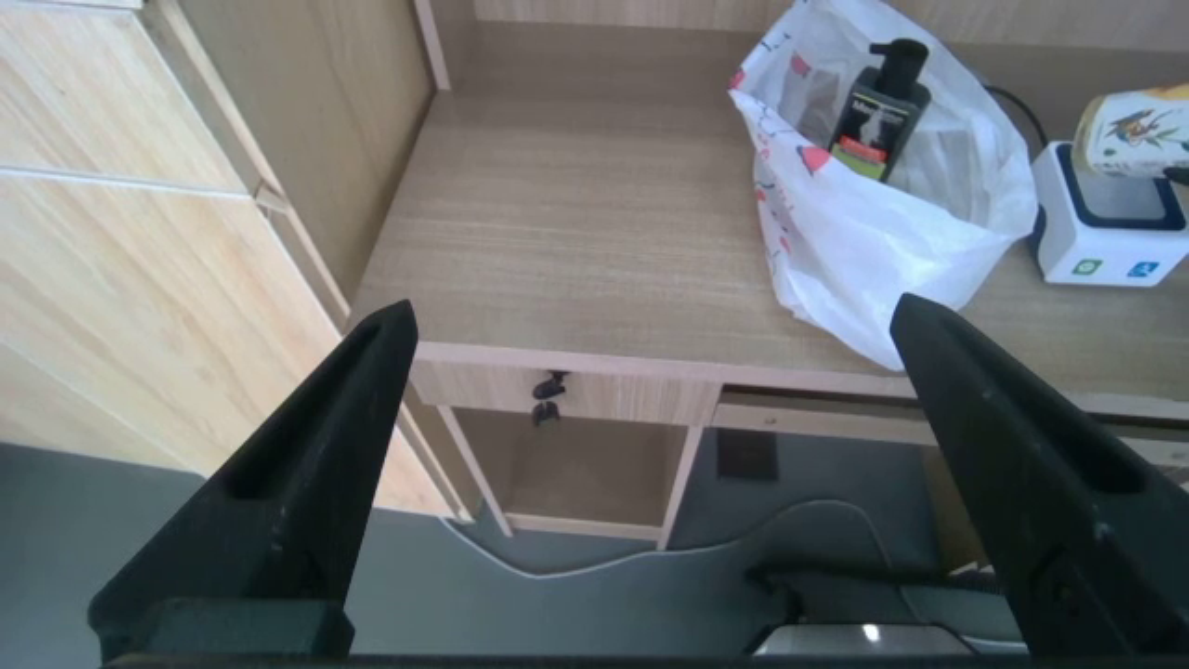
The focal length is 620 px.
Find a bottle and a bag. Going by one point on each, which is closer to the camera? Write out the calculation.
Bottle: at (885, 104), depth ~ 50.1 cm
Bag: at (868, 240), depth ~ 42.2 cm
Depths: 42.2 < 50.1
Closer to the camera: bag
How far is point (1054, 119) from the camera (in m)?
0.63
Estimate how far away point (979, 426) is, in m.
0.10
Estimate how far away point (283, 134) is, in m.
0.44
